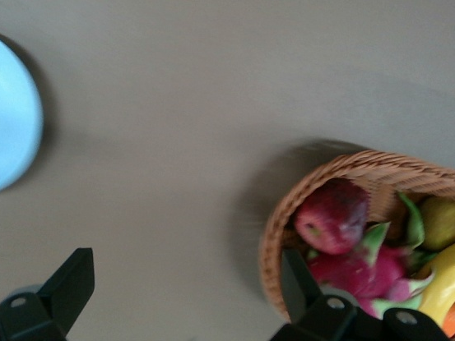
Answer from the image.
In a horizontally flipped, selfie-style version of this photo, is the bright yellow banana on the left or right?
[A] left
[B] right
[A]

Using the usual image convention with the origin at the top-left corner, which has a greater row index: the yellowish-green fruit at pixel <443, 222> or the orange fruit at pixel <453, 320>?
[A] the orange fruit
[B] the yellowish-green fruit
[A]

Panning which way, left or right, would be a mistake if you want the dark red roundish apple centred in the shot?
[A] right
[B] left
[B]

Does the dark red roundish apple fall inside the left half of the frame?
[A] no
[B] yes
[A]

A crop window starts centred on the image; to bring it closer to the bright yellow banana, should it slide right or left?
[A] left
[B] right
[B]

